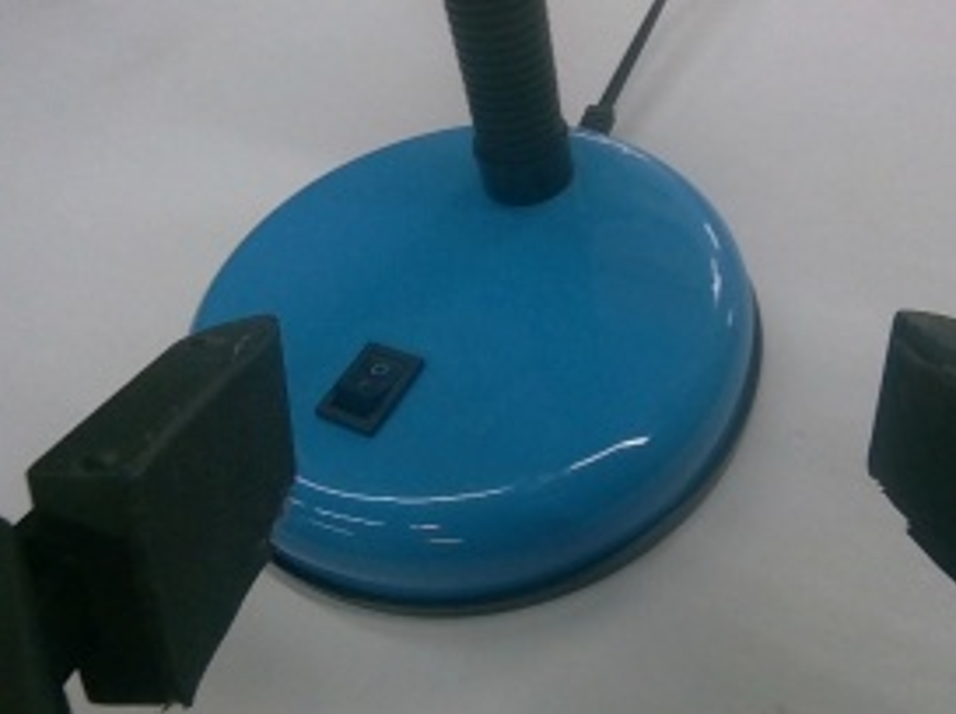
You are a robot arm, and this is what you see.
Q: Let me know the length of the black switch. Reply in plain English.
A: The maximum extent of the black switch is roughly 2.0 cm.
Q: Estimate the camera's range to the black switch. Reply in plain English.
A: By my estimate, the black switch is 16.2 cm from the camera.
